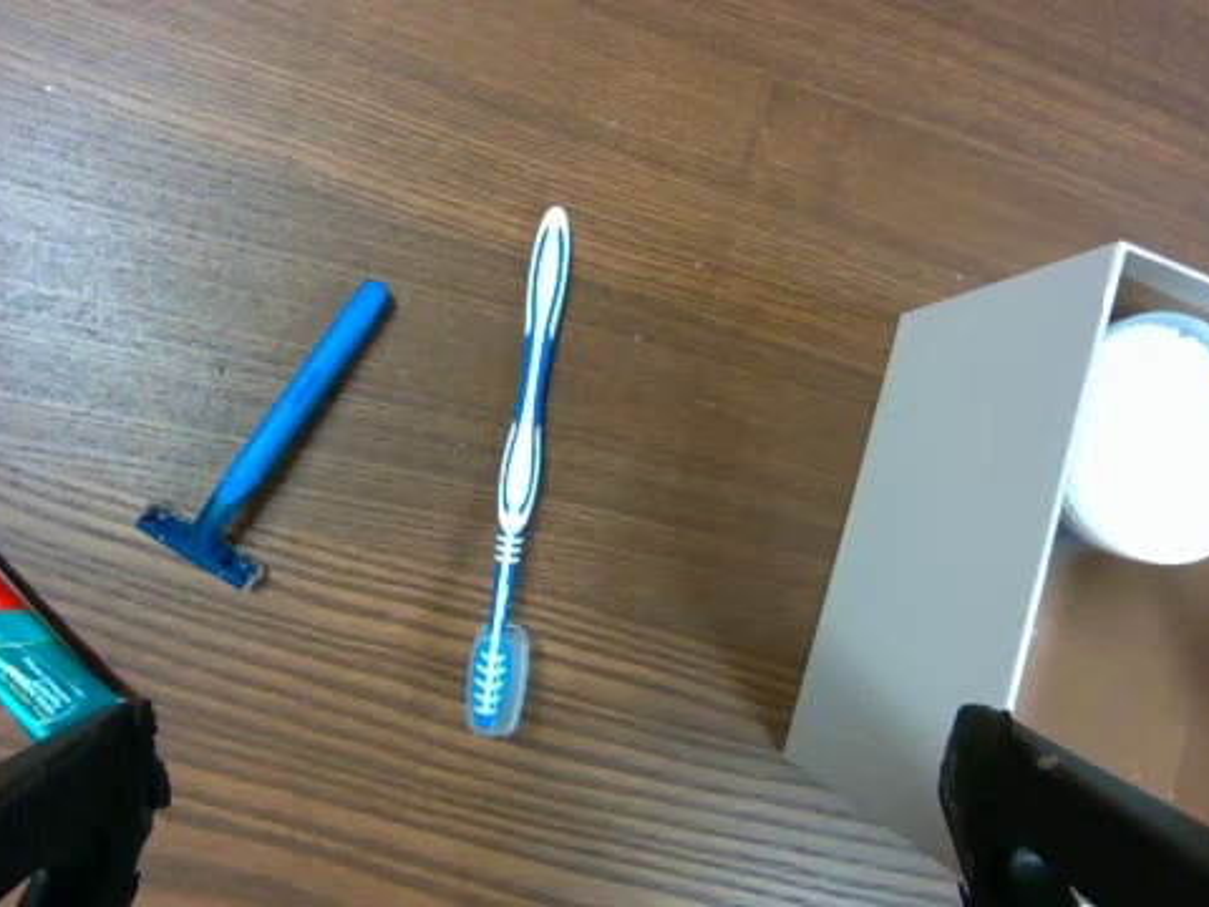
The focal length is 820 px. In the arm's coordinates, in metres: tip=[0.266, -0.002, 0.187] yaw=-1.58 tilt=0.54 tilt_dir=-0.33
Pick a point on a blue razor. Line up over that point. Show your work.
Blue razor: at (187, 537)
Going straight down, the gripper lands at: (445, 580)
Gap right in the image ≈ -0.085 m
Gap up in the image ≈ 0.015 m
Image right, in the arm's axes = (cos(yaw), sin(yaw)) = (cos(-1.58), sin(-1.58)) = (-0.009, -1.000)
Image up, in the arm's axes = (-sin(yaw), cos(yaw)) = (1.000, -0.009)
Move = gap right × image right + gap up × image up = -0.085 × (-0.009, -1.000) + 0.015 × (1.000, -0.009) = (0.016, 0.085) m
Goal = tip + move = (0.266, -0.002) + (0.016, 0.085) = (0.282, 0.083) m
Distance to move = √(0.016² + 0.085²) = 0.086 m
Lined up to begin with (within 0.02 m)? 0.086 ≥ 0.02, so no
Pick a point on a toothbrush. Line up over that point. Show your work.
Toothbrush: at (499, 653)
Going straight down, the gripper lands at: (445, 580)
Gap right in the image ≈ 0.016 m
Gap up in the image ≈ -0.023 m
Image right, in the arm's axes = (cos(yaw), sin(yaw)) = (cos(-1.58), sin(-1.58)) = (-0.009, -1.000)
Image up, in the arm's axes = (-sin(yaw), cos(yaw)) = (1.000, -0.009)
Move = gap right × image right + gap up × image up = 0.016 × (-0.009, -1.000) + (-0.023) × (1.000, -0.009) = (-0.023, -0.016) m
Goal = tip + move = (0.266, -0.002) + (-0.023, -0.016) = (0.243, -0.018) m
Distance to move = √((-0.023)² + (-0.016)²) = 0.028 m
Lined up to begin with (within 0.02 m)? 0.028 ≥ 0.02, so no
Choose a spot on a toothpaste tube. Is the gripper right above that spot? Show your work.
Toothpaste tube: at (36, 676)
Going straight down, the gripper lands at: (445, 580)
Gap right in the image ≈ -0.128 m
Gap up in the image ≈ -0.028 m
Image right, in the arm's axes = (cos(yaw), sin(yaw)) = (cos(-1.58), sin(-1.58)) = (-0.009, -1.000)
Image up, in the arm's axes = (-sin(yaw), cos(yaw)) = (1.000, -0.009)
Move = gap right × image right + gap up × image up = -0.128 × (-0.009, -1.000) + (-0.028) × (1.000, -0.009) = (-0.027, 0.128) m
Goal = tip + move = (0.266, -0.002) + (-0.027, 0.128) = (0.239, 0.126) m
Distance to move = √((-0.027)² + 0.128²) = 0.131 m
Lined up (within 0.02 m)? 0.131 ≥ 0.02, so no
